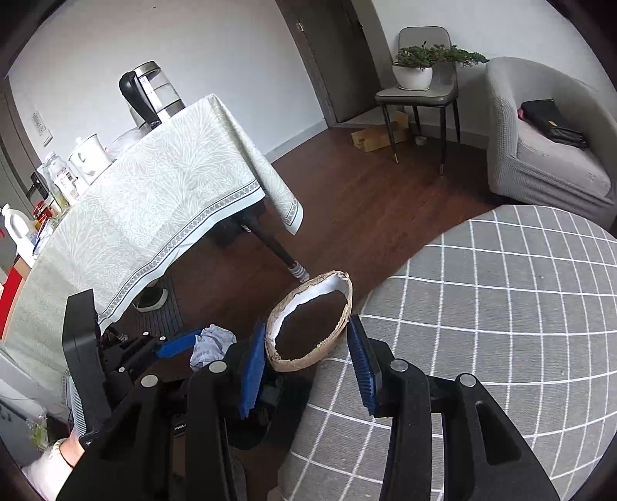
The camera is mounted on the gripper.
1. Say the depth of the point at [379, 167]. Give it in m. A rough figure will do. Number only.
1.3
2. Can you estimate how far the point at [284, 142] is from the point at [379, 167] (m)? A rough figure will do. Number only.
1.0
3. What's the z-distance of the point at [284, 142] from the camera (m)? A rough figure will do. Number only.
1.9
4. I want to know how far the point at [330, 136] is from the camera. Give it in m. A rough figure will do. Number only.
1.9
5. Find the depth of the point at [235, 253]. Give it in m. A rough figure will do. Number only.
1.2
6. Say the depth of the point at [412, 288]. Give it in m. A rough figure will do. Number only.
0.2
